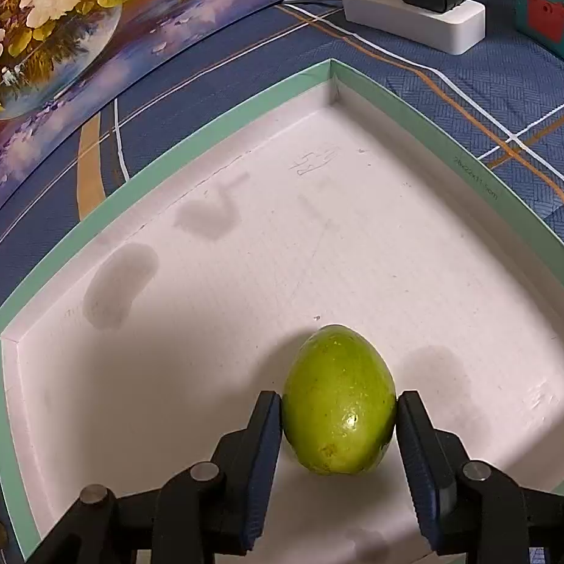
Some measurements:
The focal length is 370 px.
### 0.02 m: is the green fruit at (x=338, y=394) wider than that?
Yes.

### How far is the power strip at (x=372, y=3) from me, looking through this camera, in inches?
~8.8 in.

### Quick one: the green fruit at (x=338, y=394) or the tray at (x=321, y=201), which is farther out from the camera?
The tray.

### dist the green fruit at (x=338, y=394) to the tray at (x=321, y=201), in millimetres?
~107 mm.

